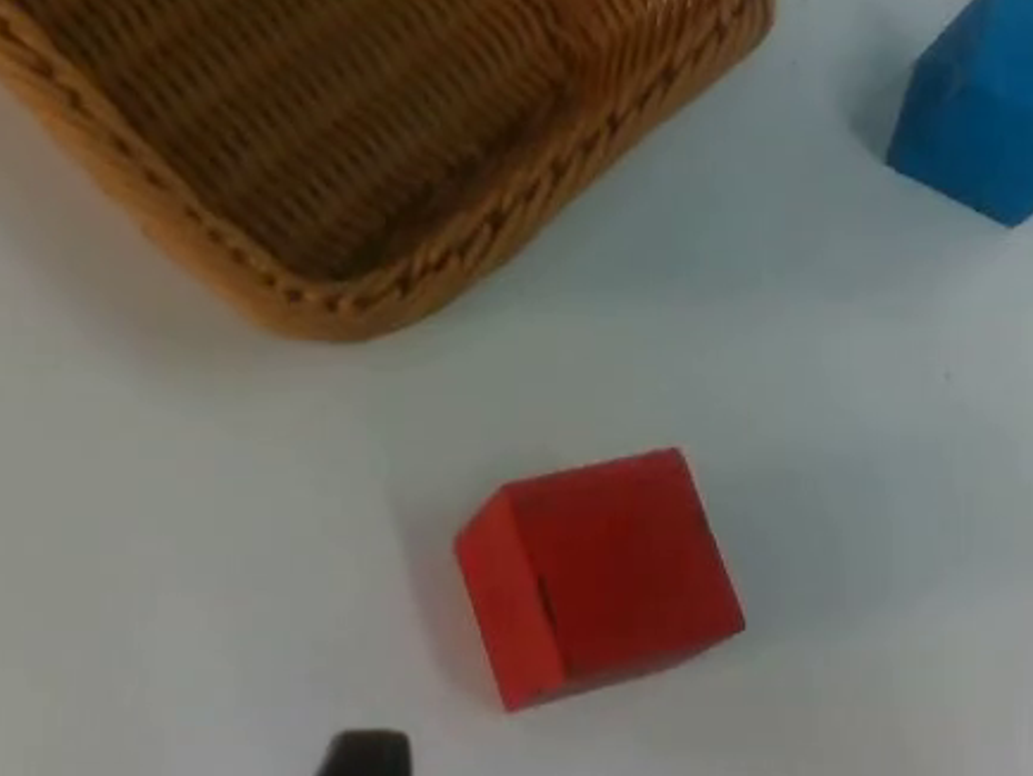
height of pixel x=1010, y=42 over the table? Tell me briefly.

Pixel x=1010, y=42 is 1.9 inches above the table.

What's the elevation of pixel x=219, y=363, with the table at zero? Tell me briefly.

Relative to the table, the height of pixel x=219, y=363 is 0.0 inches.

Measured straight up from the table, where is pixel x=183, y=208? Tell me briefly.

Relative to the table, the height of pixel x=183, y=208 is 2.4 inches.

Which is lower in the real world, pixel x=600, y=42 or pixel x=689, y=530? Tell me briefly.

Of pixel x=600, y=42 and pixel x=689, y=530, pixel x=600, y=42 is lower.

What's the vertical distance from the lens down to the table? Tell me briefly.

The camera is 14.1 inches above the table.

